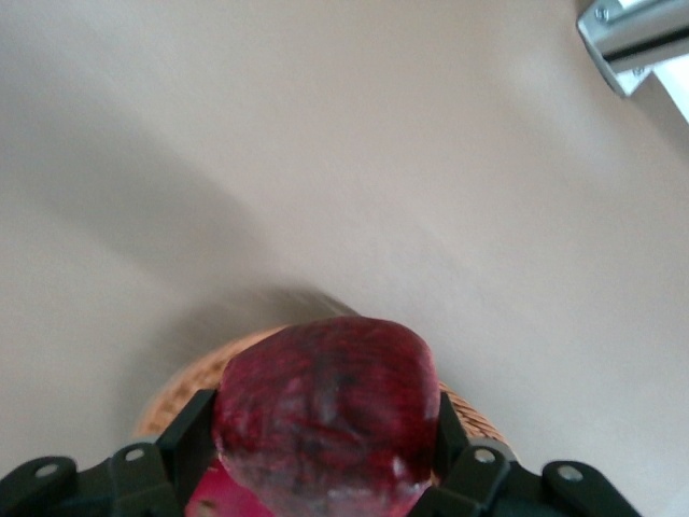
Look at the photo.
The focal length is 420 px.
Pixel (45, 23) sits 270 millimeters from the camera.
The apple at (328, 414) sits 119 millimeters from the camera.
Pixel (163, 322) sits 324 millimeters from the camera.
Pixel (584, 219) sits 379 millimeters from the camera.
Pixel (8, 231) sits 290 millimeters from the camera.
